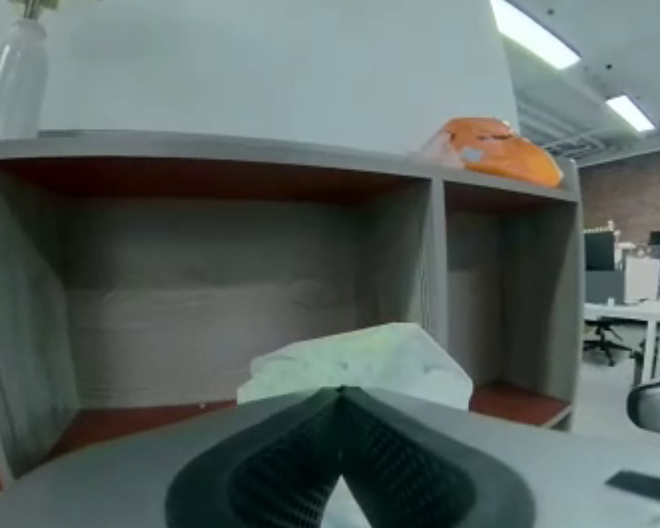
From this vantage point, how far off is the pack at <357, 363>?
13.6 centimeters
Let me know the depth of the point at <567, 52>.
149.3 centimeters
How much more distant than the point at <411, 479> is the point at <399, 200>?
18.6 centimeters
Judging by depth only, is the point at <409, 24> nearer to the viewer than the point at <513, 38>?
yes
I need to know: is the point at <192, 182> nearer the camera than the point at <349, 405> is?
no
What's the distance between the point at <349, 405> and the pack at <357, 363>?
3.1 centimeters
How far are the point at <399, 200> and the point at <411, 479> from each other?
22.4 centimeters
From the point at <513, 38>, how far is the point at <409, 24>?
192.2 centimeters
